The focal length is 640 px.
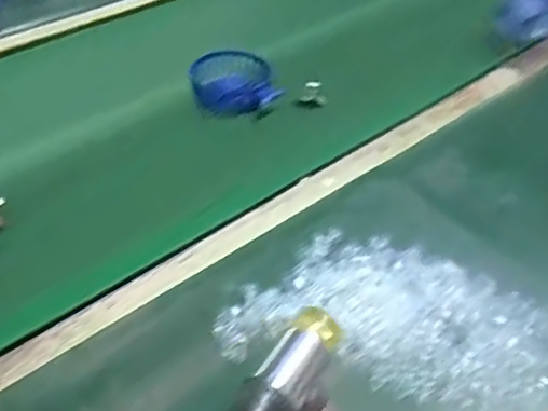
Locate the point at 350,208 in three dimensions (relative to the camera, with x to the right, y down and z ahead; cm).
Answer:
(6.8, 0.3, 57.3)

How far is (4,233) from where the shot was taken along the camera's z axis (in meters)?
0.759

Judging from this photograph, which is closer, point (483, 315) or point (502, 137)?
point (483, 315)

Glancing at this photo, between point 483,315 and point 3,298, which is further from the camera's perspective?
point 3,298

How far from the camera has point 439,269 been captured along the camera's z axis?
1.659ft

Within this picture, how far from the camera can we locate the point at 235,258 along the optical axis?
20.27 inches

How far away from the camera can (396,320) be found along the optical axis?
0.464 metres

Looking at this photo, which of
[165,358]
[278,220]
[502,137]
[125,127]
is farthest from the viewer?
[125,127]

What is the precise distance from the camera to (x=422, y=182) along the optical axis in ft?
1.966

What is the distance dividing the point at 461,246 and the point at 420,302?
3.73 inches

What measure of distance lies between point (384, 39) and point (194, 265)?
1.701 ft

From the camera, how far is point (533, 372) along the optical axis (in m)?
0.444

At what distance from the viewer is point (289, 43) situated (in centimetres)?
104.7

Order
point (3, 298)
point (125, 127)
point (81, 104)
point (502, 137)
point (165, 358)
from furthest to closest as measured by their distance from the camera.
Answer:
point (81, 104) > point (125, 127) > point (3, 298) > point (502, 137) > point (165, 358)

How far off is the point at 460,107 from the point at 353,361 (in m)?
0.371

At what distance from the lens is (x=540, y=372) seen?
0.444 meters

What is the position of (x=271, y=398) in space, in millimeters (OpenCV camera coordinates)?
(-1, 73, 242)

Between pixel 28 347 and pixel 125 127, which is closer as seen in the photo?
pixel 28 347

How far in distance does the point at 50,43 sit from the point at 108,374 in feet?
1.990

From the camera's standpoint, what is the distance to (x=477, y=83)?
75.5 centimetres

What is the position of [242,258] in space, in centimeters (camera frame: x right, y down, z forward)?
(-2.6, 4.3, 51.5)

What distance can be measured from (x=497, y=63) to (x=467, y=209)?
293 mm

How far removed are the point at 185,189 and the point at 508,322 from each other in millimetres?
461
